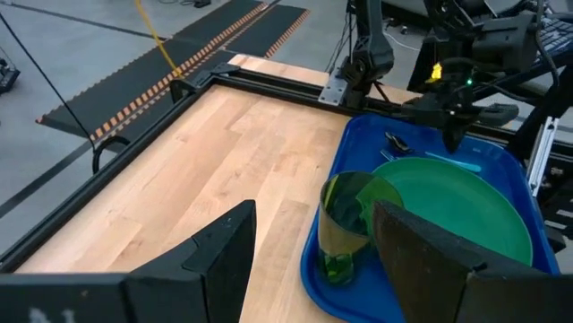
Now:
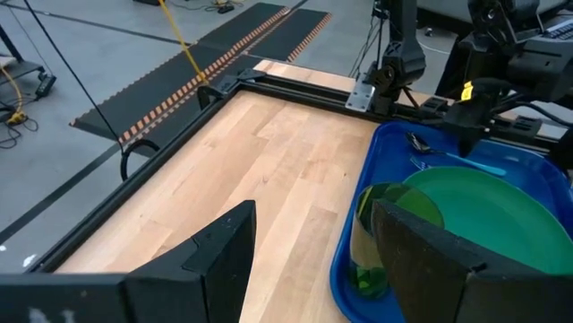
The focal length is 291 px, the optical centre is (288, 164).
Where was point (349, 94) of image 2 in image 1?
[322, 88]
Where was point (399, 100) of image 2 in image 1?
[370, 94]
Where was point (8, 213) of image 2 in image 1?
out of view
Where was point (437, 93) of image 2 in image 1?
[408, 89]
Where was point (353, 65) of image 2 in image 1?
[329, 62]
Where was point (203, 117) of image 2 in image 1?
[175, 111]
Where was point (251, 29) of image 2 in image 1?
[228, 24]
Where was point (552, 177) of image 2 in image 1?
[510, 166]
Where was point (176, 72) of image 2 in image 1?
[151, 67]
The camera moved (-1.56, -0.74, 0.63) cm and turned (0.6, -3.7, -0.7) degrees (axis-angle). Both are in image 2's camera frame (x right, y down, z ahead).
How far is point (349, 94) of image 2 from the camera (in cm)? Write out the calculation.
Match in image 1: (322, 88)
Lens distortion: small
Corrected for the turn = (322, 88) rotated by (-0.6, 3.7, 0.7) degrees = (342, 91)
Shift in x = 342 - 349 = -7 px, too small to triangulate
Depth by eye ≈ 71.9 cm
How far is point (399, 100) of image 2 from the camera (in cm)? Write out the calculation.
Match in image 1: (370, 94)
Lens distortion: small
Corrected for the turn = (370, 94) rotated by (-0.6, 3.7, 0.7) degrees = (391, 97)
Shift in x = 391 - 399 = -8 px, too small to triangulate
Depth by eye ≈ 71.8 cm
